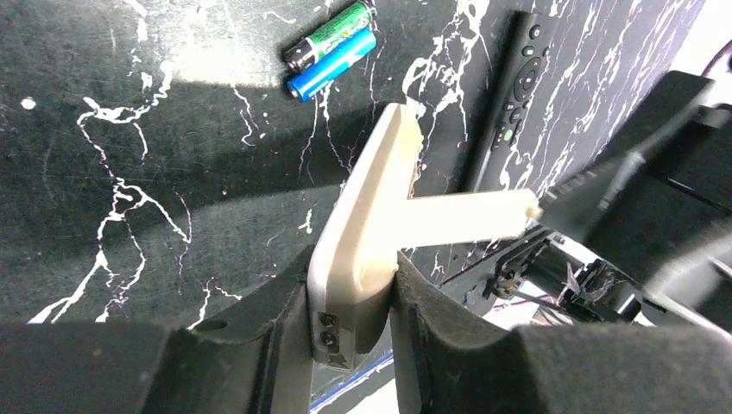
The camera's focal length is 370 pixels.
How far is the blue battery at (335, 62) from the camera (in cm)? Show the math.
Physical span ≈ 4.4 cm
Endpoints: (292, 94), (374, 35)
Apparent span = √((374 − 292)² + (94 − 35)²) = 101 px
Depth = focal length × physical span ÷ apparent span = 370 × 4.4 ÷ 101 = 16.1 cm
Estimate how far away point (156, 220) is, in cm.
14.7
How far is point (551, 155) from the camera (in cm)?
39.2
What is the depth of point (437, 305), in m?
0.09
